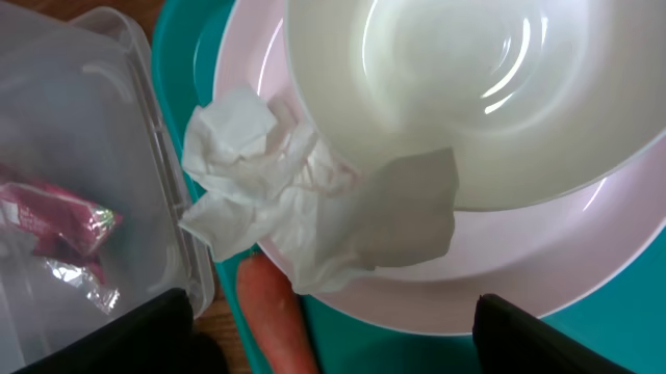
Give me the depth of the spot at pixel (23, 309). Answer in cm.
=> Close to 25.4 centimetres.
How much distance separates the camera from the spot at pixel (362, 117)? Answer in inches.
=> Roughly 5.5 inches from the viewpoint.
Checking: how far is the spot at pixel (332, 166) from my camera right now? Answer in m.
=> 0.136 metres from the camera.
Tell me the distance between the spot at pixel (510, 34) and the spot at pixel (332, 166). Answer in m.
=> That's roughly 0.087 metres.
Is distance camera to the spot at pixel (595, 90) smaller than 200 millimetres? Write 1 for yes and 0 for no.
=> 1
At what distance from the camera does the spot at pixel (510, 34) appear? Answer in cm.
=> I'd estimate 13.2 centimetres.
